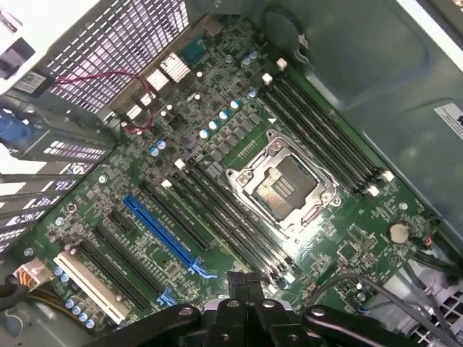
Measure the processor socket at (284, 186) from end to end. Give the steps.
Actual size ≈ 8.4 cm
Opposite edges: (256, 156), (314, 217)
Size in the image = sqrt((314 - 256)^2 + (217 - 156)^2) = 84 px
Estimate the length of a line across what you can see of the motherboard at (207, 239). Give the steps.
Actual size ≈ 30.2 cm
Opposite edges: (119, 326), (336, 113)
Size in the image = sqrt((336 - 119)^2 + (326 - 113)^2) = 304 px
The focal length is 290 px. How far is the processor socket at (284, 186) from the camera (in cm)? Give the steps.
Distance from the camera = focal length * actual size / size in the image = 290 * 8.4 / 84 = 29.0 cm
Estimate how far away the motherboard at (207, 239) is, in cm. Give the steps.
Distance from the camera = focal length * actual size / size in the image = 290 * 30.2 / 304 = 28.8 cm
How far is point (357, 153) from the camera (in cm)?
28.4
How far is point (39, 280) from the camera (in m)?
0.254
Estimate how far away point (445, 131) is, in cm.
19.2
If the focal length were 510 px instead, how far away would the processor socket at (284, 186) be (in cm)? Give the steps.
Distance from the camera = focal length * actual size / size in the image = 510 * 8.4 / 84 = 51.0 cm
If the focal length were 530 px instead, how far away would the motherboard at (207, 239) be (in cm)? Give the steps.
Distance from the camera = focal length * actual size / size in the image = 530 * 30.2 / 304 = 52.7 cm
